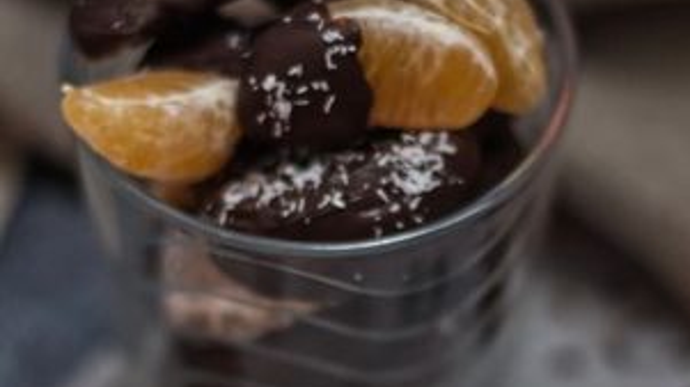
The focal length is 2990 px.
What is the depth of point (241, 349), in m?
0.448
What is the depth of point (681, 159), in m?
0.497
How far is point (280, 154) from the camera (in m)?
0.424
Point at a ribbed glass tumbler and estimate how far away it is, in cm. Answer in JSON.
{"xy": [335, 317], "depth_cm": 43.9}
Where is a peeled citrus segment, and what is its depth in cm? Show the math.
Pixel: (159, 122)
Edges: (63, 113), (237, 131)
Span in pixels = √((237 - 63)² + (131 - 113)²) = 175 px
Real span ≈ 2.5 cm
Depth = focal length × real span / span in pixels = 2990 × 2.5 / 175 = 42.7 cm
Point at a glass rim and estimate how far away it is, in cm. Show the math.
Pixel: (381, 241)
Edges: (74, 140), (574, 49)
Span in pixels = √((574 - 74)² + (140 - 49)²) = 508 px
Real span ≈ 7.4 cm
Depth = focal length × real span / span in pixels = 2990 × 7.4 / 508 = 43.6 cm
